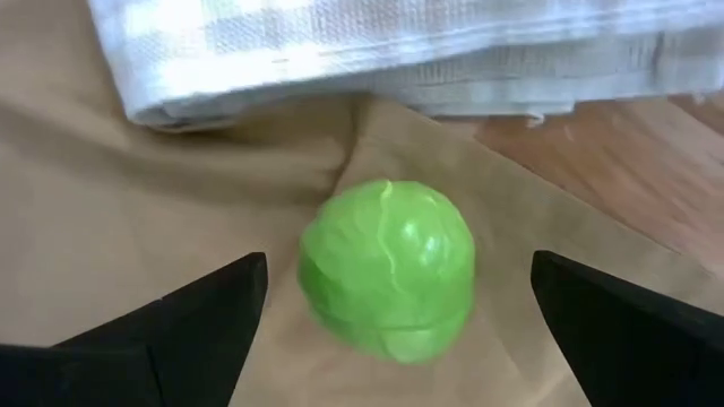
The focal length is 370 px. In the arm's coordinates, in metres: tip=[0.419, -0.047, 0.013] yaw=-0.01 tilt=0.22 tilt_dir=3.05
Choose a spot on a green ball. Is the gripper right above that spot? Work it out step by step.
Green ball: at (388, 254)
Going straight down, the gripper lands at: (403, 265)
Error right in the picture ≈ -0.002 m
Error up in the picture ≈ 0.013 m
Picture right, in the arm's axes = (cos(yaw), sin(yaw)) = (cos(-0.01), sin(-0.01)) = (1.000, -0.010)
Picture up, in the arm's axes = (-sin(yaw), cos(yaw)) = (0.010, 1.000)
Move = error right × picture right + error up × picture up = -0.002 × (1.000, -0.010) + 0.013 × (0.010, 1.000) = (-0.002, 0.013) m
New position = tip + move = (0.419, -0.047) + (-0.002, 0.013) = (0.417, -0.034) m
Length of the move = √((-0.002)² + 0.013²) = 0.013 m
Lined up (within 0.02 m)? 0.013 < 0.02, so yes
